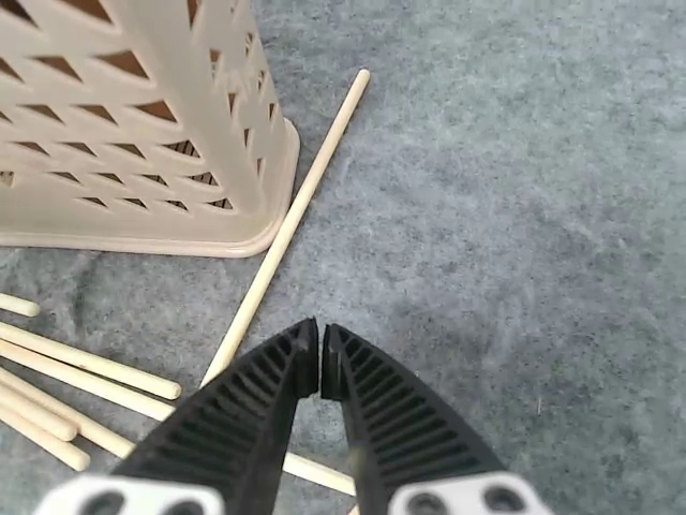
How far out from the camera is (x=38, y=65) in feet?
0.379

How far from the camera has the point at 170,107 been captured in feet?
0.421

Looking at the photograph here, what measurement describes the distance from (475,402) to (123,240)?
0.154 m

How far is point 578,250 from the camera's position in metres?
0.174

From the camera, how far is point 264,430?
0.302ft

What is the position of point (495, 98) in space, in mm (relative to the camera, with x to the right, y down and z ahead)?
(67, -66, 208)

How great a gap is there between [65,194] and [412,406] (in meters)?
0.146

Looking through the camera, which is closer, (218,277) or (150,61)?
(150,61)

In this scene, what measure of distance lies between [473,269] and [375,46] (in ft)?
0.399

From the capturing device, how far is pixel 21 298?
0.209 m

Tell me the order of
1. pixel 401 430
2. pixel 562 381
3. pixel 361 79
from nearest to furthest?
1. pixel 401 430
2. pixel 562 381
3. pixel 361 79

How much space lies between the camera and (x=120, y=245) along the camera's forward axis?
20.7cm

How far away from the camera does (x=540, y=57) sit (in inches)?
8.35

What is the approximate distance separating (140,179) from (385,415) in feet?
0.373

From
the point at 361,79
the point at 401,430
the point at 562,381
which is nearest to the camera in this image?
the point at 401,430

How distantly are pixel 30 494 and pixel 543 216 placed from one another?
0.213 metres

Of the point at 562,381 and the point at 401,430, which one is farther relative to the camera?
the point at 562,381

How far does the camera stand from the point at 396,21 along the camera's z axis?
0.237 m

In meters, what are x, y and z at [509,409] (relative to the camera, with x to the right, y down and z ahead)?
(0.055, 0.050, 0.158)

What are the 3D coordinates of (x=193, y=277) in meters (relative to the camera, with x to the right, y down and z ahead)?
(-0.059, 0.010, 0.198)

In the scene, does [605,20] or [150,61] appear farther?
[605,20]

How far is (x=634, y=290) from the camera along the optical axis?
166 millimetres

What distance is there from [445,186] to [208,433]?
5.43 inches
